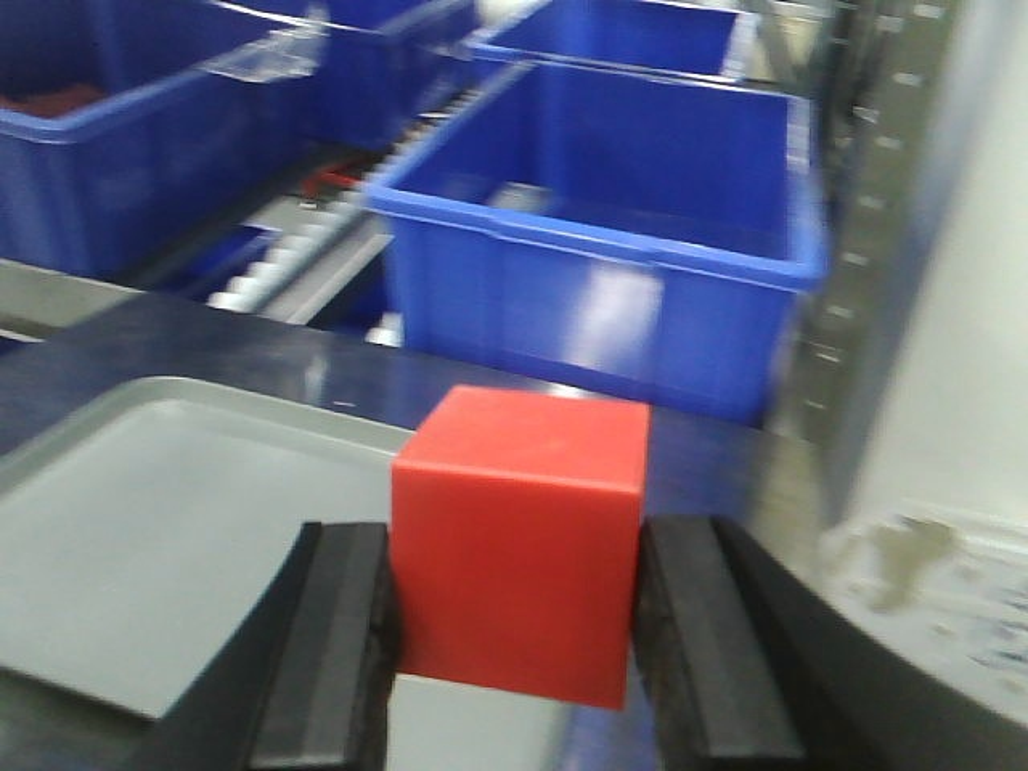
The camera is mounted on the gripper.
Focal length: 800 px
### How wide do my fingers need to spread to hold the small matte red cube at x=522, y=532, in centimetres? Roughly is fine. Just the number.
3

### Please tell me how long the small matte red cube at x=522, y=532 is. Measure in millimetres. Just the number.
49

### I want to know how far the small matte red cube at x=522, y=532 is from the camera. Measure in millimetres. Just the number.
107

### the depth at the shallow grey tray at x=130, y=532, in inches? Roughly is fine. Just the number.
18

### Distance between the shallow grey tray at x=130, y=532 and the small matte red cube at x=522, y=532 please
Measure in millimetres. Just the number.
415

